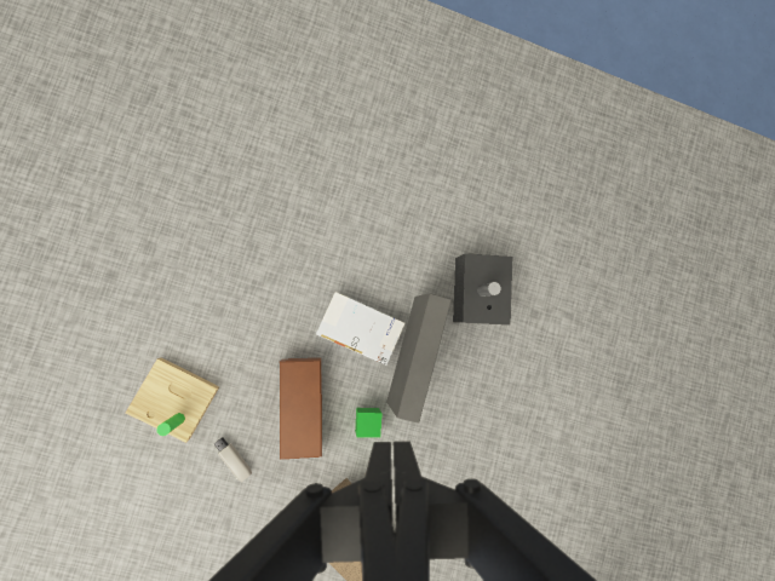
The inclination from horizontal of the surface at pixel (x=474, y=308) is 0°.
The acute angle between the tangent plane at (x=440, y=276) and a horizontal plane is 0°.
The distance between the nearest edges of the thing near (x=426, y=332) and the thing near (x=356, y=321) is 0.6 cm.
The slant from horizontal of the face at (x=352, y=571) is 16°.
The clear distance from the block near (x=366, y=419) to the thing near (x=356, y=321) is 5.2 cm.
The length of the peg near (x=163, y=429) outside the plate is 4.3 cm.
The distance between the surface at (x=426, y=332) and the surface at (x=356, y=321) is 8.9 cm.
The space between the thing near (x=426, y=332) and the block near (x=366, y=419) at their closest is 1.1 cm.
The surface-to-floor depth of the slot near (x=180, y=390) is 0.3 cm.
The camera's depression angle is 82°.
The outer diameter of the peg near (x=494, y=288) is 1.4 cm.
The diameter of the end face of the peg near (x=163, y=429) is 1.2 cm.
